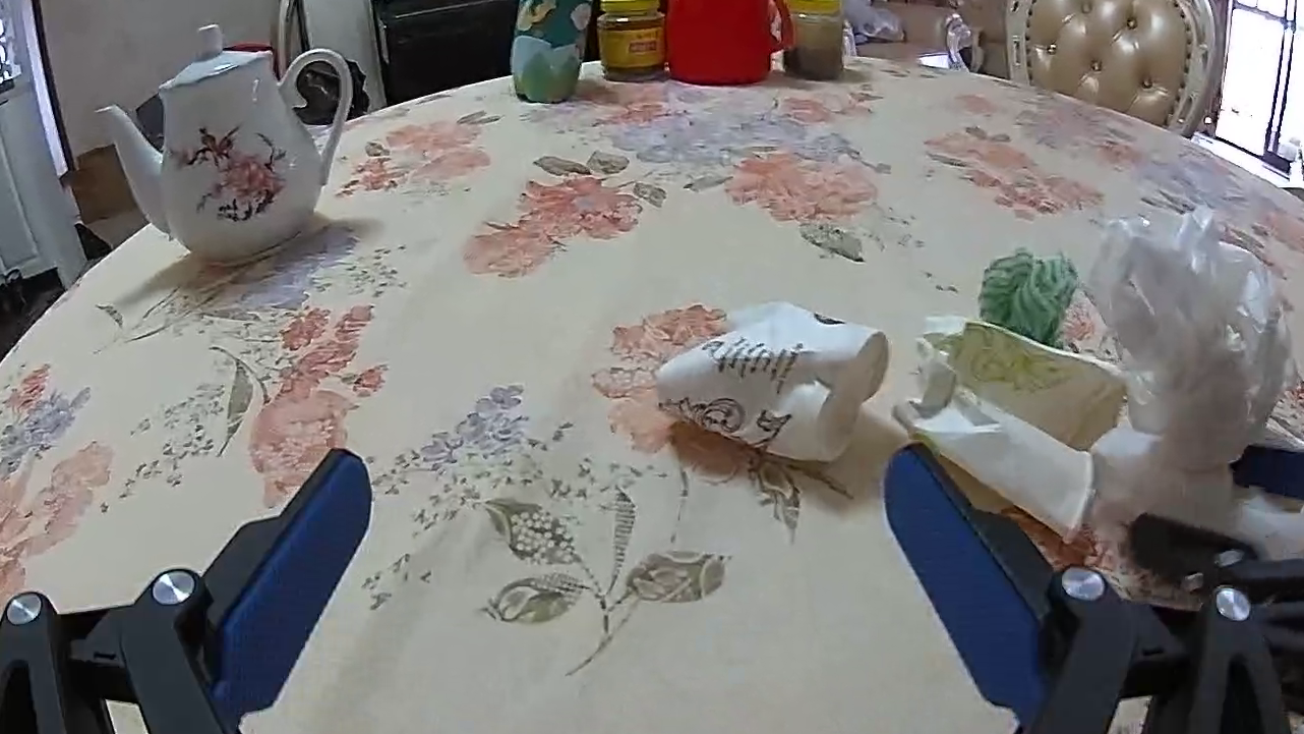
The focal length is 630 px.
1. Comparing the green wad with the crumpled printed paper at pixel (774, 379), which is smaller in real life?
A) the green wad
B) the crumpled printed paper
A)
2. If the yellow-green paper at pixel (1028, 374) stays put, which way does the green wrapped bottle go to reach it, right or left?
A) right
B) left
A)
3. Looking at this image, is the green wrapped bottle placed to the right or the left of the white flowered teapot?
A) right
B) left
A)
